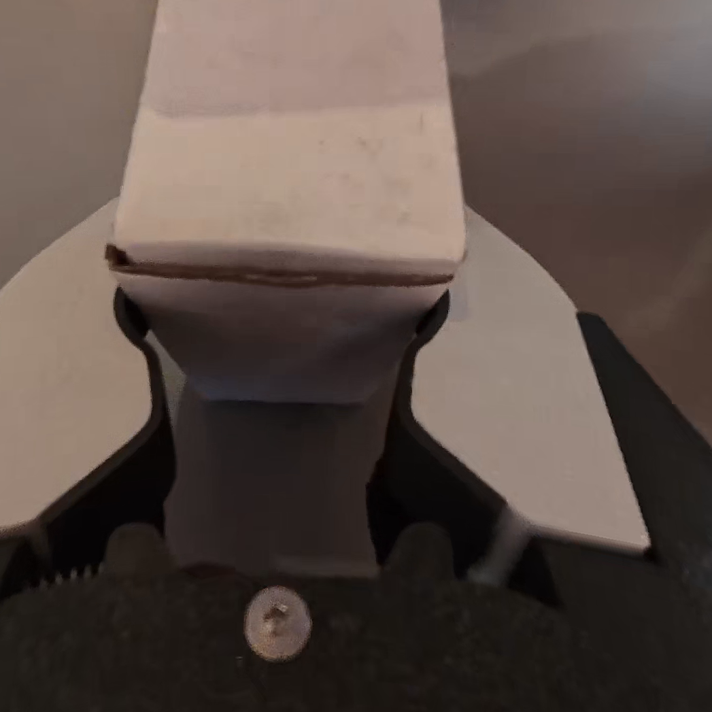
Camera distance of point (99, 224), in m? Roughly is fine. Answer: 0.10 m.
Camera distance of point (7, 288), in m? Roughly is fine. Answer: 0.09 m.
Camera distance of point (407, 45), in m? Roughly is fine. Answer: 0.09 m.
